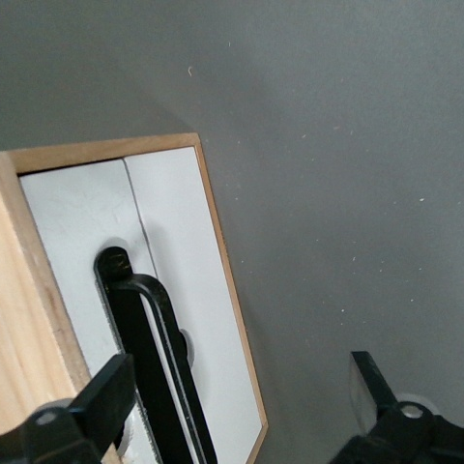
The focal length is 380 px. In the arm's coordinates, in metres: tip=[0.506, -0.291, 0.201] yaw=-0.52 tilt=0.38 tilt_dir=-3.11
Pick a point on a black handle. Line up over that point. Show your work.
Black handle: at (153, 367)
Going straight down, the gripper lands at: (327, 240)
Gap right in the image ≈ -0.089 m
Gap up in the image ≈ -0.050 m
Image right, in the arm's axes = (cos(yaw), sin(yaw)) = (cos(-0.52), sin(-0.52)) = (0.868, -0.497)
Image up, in the arm's axes = (-sin(yaw), cos(yaw)) = (0.497, 0.868)
Move = gap right × image right + gap up × image up = -0.089 × (0.868, -0.497) + (-0.050) × (0.497, 0.868) = (-0.102, 0.001) m
Goal = tip + move = (0.506, -0.291) + (-0.102, 0.001) = (0.404, -0.290) m
Length of the move = √((-0.102)² + 0.001²) = 0.102 m
Lined up to begin with (within 0.02 m)? 0.102 ≥ 0.02, so no
